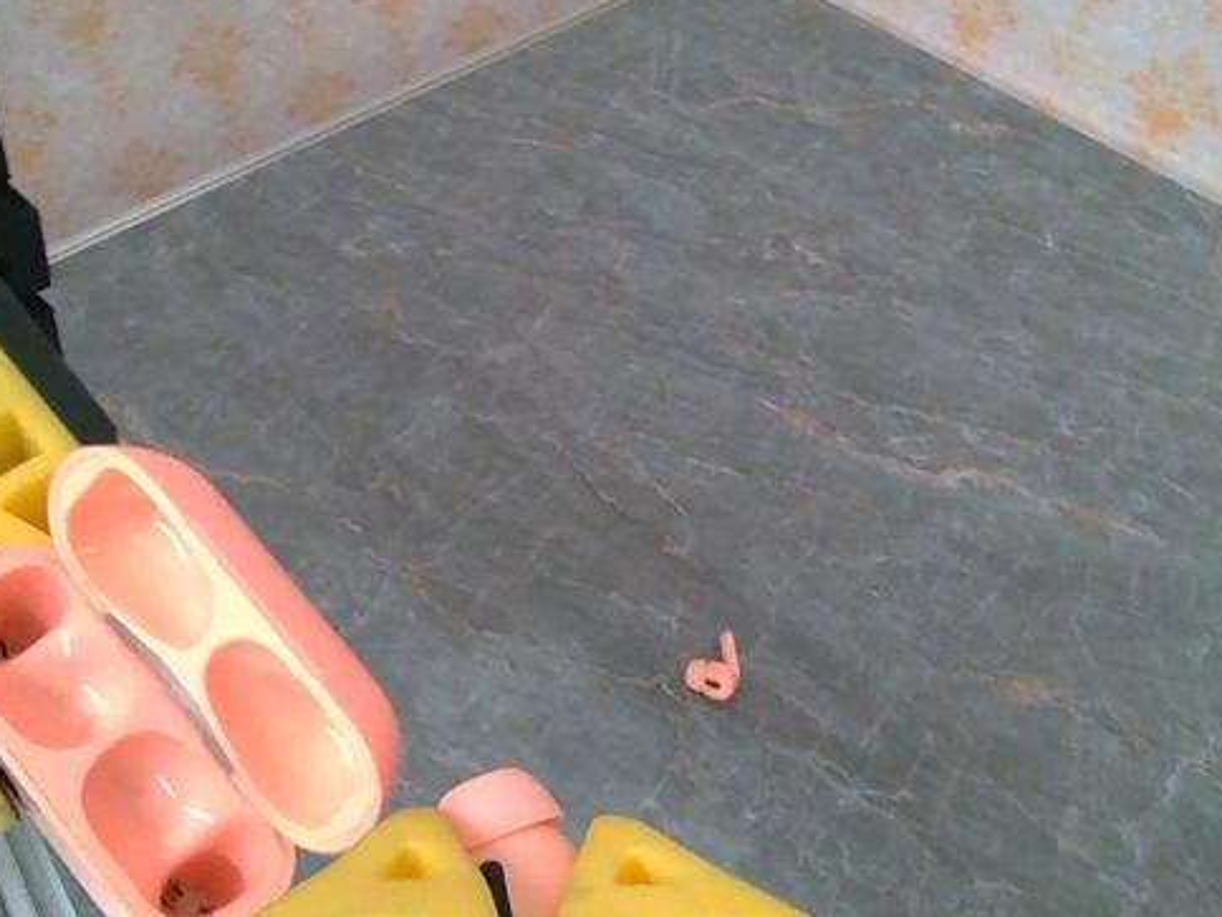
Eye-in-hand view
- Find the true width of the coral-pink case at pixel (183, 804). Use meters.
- 0.042 meters
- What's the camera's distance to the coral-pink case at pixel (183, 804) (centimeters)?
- 12.8 centimeters
